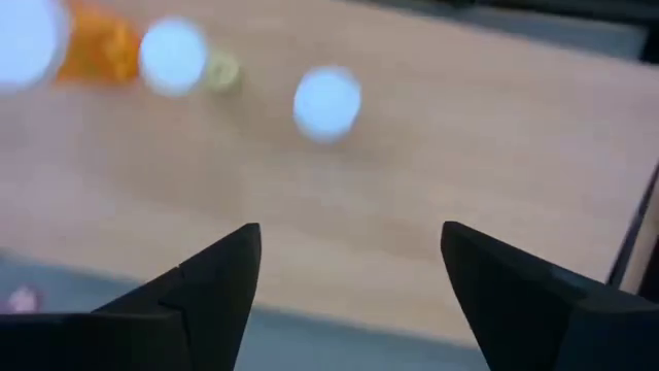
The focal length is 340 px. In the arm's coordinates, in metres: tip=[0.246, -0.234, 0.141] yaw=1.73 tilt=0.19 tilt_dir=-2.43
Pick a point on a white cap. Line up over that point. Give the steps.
White cap: at (172, 47)
Going straight down, the gripper lands at: (362, 185)
Error right in the image ≈ -0.076 m
Error up in the image ≈ 0.067 m
Image right, in the arm's axes = (cos(yaw), sin(yaw)) = (cos(1.73), sin(1.73)) = (-0.159, 0.987)
Image up, in the arm's axes = (-sin(yaw), cos(yaw)) = (-0.987, -0.159)
Move = error right × image right + error up × image up = -0.076 × (-0.159, 0.987) + 0.067 × (-0.987, -0.159) = (-0.054, -0.086) m
New position = tip + move = (0.246, -0.234) + (-0.054, -0.086) = (0.192, -0.320) m
Distance to move = √((-0.054)² + (-0.086)²) = 0.102 m
Lined up before moving (within 0.02 m)? 0.102 ≥ 0.02, so no
